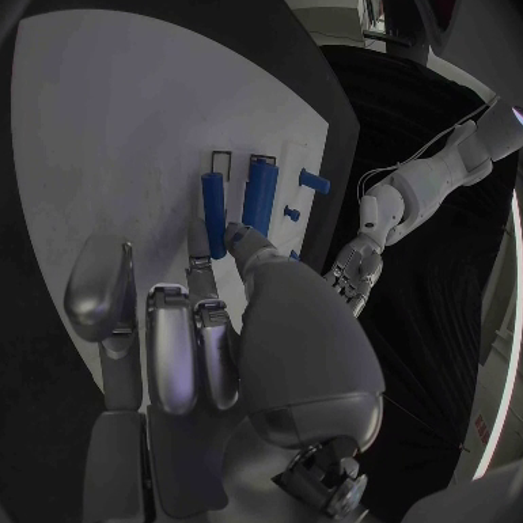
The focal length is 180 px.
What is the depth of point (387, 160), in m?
0.885
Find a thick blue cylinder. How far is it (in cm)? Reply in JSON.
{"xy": [261, 188], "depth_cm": 14.8}
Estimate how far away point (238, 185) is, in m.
0.145
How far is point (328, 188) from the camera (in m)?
0.221
